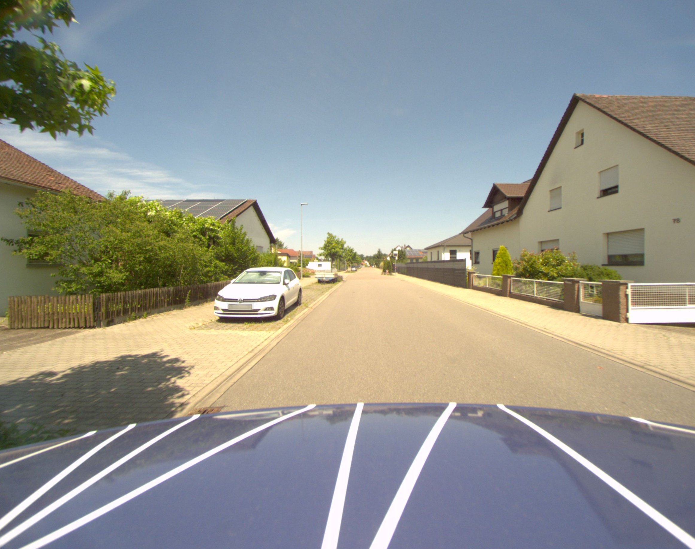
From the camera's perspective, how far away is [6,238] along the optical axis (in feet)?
24.2

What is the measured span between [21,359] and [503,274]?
1469 centimetres

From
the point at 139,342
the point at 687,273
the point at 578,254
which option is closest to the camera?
the point at 139,342

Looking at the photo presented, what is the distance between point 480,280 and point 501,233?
4.29 metres

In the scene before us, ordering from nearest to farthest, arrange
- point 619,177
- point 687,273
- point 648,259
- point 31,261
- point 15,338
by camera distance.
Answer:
1. point 15,338
2. point 31,261
3. point 687,273
4. point 648,259
5. point 619,177

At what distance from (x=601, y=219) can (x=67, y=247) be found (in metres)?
18.2

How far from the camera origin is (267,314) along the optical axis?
24.1ft

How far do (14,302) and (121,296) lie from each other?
2.38 metres

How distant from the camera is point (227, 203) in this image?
21538 mm

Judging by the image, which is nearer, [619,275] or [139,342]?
[139,342]

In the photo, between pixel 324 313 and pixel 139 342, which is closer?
pixel 139 342

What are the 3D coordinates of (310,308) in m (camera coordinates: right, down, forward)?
(-1.40, 1.28, 10.62)

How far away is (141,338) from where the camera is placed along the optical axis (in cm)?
638

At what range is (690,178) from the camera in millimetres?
7792

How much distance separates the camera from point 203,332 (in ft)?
22.8

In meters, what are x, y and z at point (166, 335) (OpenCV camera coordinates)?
(-4.19, 1.42, 6.64)

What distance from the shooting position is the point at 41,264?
7.81 metres

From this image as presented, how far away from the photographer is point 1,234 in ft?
23.9

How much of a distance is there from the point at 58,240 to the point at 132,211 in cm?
177

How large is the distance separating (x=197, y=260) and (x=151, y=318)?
2603 millimetres

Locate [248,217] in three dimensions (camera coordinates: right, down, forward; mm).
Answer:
(-7893, -4567, 22270)

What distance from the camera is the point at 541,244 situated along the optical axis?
14681 millimetres

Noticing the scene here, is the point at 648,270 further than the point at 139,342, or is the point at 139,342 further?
the point at 648,270
